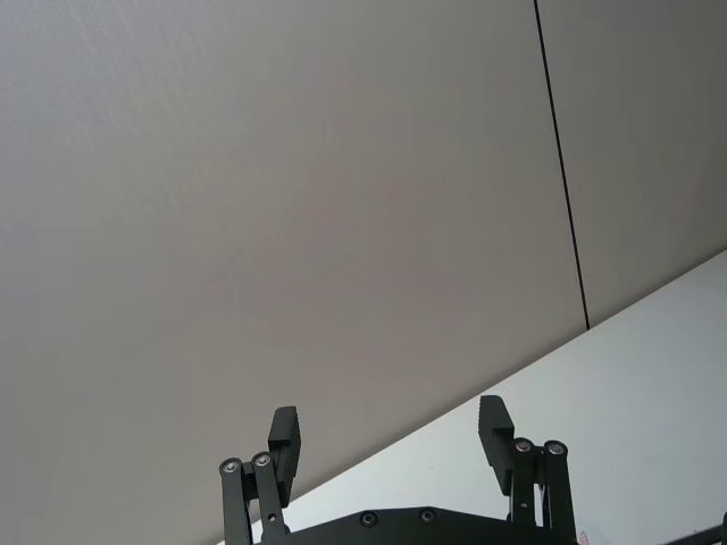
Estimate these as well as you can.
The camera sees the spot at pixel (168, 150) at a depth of 34 centimetres.
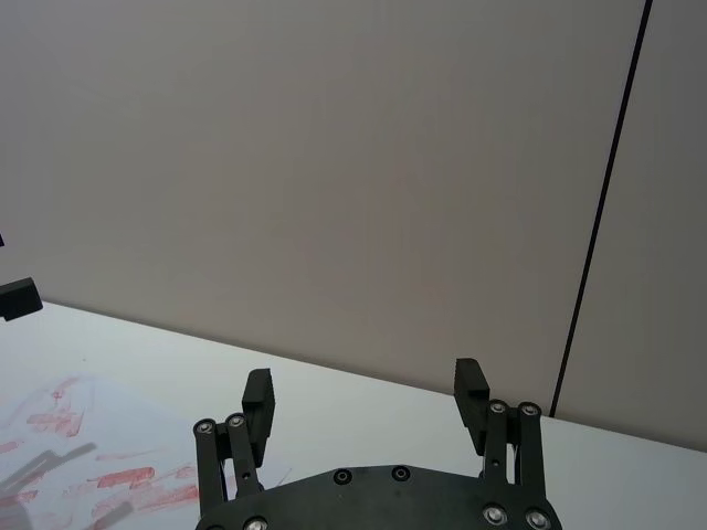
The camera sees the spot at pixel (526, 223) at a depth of 41 centimetres.
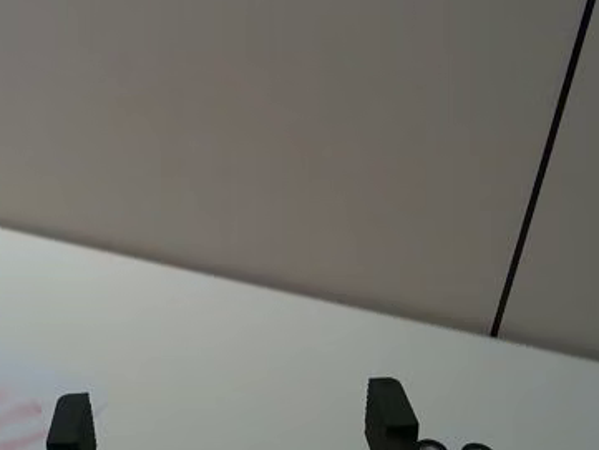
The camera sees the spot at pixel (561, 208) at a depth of 45 centimetres.
